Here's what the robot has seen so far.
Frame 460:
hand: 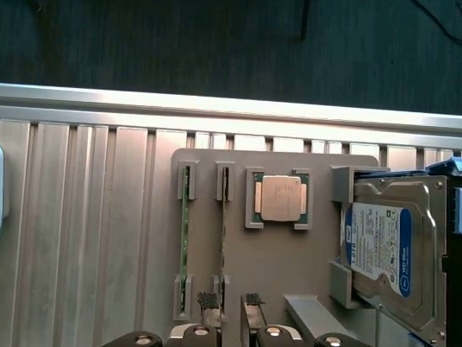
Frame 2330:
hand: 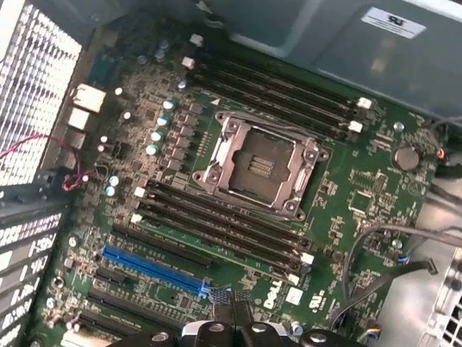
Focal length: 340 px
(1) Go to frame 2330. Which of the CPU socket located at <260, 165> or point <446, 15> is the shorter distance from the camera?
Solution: Point <446, 15>.
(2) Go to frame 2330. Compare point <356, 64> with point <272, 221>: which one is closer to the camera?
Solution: Point <356, 64>.
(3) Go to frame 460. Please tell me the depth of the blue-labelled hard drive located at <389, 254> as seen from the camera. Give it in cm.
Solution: Around 25.2 cm.
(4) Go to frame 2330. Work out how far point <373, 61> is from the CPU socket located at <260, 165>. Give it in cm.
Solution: Around 11.7 cm.
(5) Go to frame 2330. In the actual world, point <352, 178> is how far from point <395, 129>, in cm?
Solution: Around 5.7 cm.
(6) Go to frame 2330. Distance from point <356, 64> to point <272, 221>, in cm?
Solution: Around 14.2 cm.
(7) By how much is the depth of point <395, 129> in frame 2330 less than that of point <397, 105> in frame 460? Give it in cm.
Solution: 97.3 cm.
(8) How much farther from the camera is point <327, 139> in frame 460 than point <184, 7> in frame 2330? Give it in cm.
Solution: 9.5 cm.
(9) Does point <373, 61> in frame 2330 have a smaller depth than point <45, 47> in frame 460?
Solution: Yes.
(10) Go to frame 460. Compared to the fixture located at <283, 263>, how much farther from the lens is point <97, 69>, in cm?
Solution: Around 83.1 cm.
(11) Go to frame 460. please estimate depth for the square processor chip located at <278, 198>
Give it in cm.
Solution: Around 32.6 cm.
